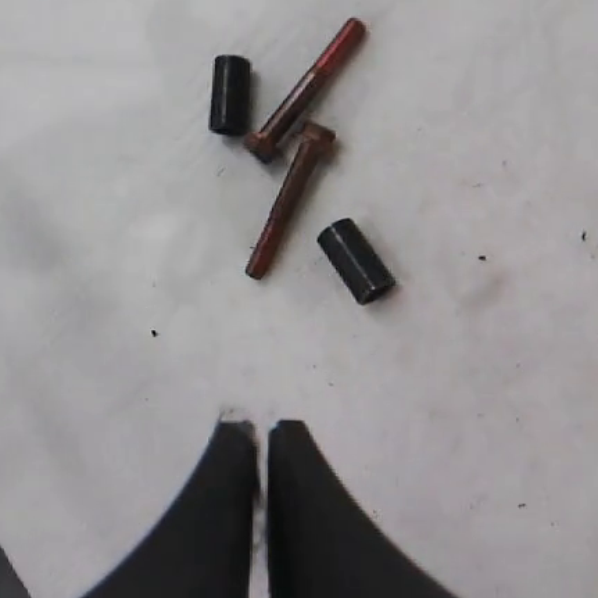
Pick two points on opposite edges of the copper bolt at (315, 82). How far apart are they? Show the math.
Real span ≈ 7.7 cm
Endpoints: (254, 153), (364, 28)
Span in pixels = √((364 - 254)² + (153 - 28)²) = 167 px
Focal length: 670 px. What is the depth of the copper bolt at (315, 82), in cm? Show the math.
Distance from the camera = focal length · real span / span in pixels = 670 · 7.7 / 167 = 30.9 cm
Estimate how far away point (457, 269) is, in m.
0.29
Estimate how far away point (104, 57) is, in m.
0.39
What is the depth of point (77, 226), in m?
0.39
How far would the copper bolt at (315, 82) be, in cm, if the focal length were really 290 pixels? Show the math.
Distance from the camera = focal length · real span / span in pixels = 290 · 7.7 / 167 = 13.4 cm
